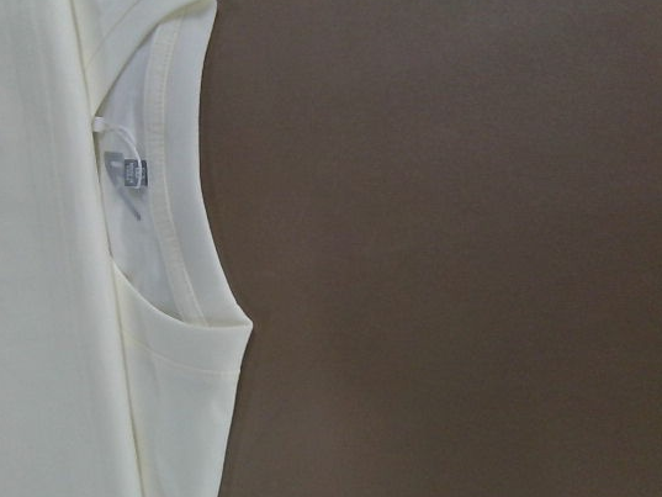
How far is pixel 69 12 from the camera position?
0.303 m

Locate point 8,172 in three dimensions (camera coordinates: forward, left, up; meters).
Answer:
(0.309, 0.178, 0.042)

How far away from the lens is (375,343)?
25.8cm

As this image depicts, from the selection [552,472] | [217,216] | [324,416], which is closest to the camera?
[552,472]

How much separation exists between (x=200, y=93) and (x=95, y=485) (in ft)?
0.672

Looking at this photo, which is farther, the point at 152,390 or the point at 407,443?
the point at 152,390

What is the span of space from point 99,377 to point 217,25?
19.0cm

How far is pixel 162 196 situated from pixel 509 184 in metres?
0.167

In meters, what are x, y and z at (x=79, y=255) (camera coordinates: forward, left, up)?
(0.295, 0.132, -0.004)

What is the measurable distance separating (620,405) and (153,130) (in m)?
0.247

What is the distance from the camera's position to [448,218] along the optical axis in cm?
25.6

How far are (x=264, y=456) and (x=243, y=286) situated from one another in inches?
3.18

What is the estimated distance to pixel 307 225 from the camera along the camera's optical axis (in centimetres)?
27.1

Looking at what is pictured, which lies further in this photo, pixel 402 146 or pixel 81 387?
pixel 81 387

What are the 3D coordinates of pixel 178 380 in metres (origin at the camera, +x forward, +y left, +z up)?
(0.276, 0.075, -0.065)

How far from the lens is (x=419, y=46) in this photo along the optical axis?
10.46 inches

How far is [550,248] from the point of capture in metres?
0.245

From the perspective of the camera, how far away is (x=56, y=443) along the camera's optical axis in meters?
0.289

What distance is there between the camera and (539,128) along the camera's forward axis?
0.250 meters

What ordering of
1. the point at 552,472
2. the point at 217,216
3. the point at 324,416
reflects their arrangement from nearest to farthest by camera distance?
the point at 552,472, the point at 324,416, the point at 217,216

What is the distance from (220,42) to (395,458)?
218 millimetres

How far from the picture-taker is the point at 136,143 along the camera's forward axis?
29.1cm

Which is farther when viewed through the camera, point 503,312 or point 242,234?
point 242,234
